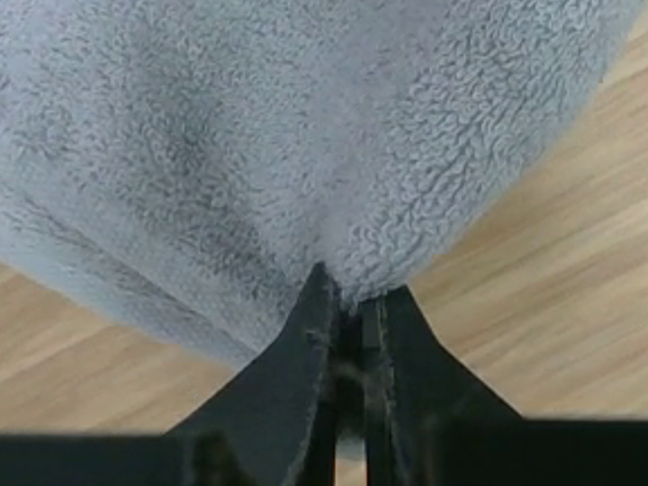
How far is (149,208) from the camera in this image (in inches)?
6.25

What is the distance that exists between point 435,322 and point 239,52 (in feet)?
0.213

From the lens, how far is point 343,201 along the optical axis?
0.137m

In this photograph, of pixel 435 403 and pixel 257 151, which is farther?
pixel 257 151

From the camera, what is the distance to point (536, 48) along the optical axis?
12.6cm

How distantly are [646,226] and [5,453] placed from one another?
152 mm

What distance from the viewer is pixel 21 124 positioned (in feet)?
0.526

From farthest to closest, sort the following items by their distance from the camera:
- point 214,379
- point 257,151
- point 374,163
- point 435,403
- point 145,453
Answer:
point 214,379
point 257,151
point 374,163
point 435,403
point 145,453

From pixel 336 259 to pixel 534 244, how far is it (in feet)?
0.177

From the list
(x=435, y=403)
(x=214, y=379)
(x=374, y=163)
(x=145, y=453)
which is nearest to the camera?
(x=145, y=453)

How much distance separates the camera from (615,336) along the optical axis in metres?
0.173

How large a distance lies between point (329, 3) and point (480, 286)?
0.063 meters

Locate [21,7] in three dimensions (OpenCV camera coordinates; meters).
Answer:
(-0.054, -0.042, 0.157)

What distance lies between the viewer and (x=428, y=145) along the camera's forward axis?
0.425 feet

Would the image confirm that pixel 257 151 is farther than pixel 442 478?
Yes

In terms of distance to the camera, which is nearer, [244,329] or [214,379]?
[244,329]

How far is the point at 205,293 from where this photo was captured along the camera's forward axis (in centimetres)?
16.1

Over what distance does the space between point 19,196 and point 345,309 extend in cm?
7.1

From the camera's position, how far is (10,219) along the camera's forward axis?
16.9 cm

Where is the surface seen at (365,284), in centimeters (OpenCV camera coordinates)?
(0.6, 0.6, 13.2)

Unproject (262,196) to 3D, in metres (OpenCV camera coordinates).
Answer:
(-0.011, -0.008, 0.156)

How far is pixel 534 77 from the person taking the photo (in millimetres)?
128

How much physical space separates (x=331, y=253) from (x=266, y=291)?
2.6cm
